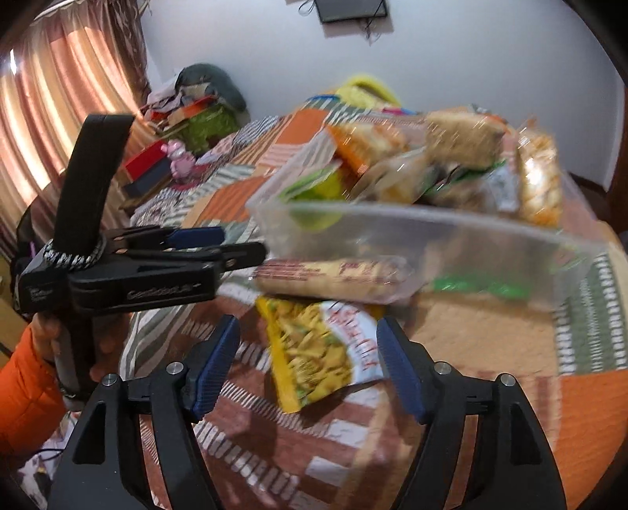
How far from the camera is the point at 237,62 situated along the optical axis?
121.6cm

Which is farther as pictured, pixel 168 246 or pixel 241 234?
pixel 241 234

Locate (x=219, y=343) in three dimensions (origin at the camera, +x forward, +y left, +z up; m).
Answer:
(0.085, 0.034, -0.032)

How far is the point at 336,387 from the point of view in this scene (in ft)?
0.358

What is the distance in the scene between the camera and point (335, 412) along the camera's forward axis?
0.370 feet

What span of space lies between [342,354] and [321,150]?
19.7 centimetres

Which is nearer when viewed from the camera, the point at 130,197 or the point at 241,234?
the point at 241,234

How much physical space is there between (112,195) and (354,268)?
5.384 ft

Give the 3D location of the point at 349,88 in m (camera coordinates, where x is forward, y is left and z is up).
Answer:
(0.693, -0.147, 0.608)

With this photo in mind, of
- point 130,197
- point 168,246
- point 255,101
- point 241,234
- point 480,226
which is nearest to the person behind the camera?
point 480,226

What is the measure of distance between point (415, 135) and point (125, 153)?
1.906 m

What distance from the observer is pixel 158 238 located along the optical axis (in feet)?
0.559

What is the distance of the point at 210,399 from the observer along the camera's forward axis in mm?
67

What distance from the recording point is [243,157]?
0.614 m

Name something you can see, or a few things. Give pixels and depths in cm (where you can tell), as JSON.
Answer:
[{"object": "curtain", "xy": [66, 98]}, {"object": "yellow packet", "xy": [314, 353], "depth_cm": 11.6}, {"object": "roll", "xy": [334, 276], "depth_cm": 12.9}]

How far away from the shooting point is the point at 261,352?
0.155 metres

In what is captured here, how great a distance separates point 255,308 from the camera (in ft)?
0.610

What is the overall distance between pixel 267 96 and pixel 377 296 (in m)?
1.763
